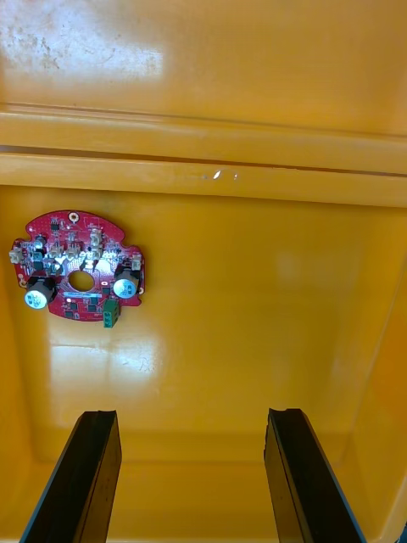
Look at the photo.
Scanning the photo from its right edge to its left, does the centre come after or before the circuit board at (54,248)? before
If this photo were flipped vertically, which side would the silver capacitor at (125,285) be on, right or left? left
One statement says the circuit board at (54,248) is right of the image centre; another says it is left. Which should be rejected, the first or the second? the first
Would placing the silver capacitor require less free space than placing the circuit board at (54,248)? yes
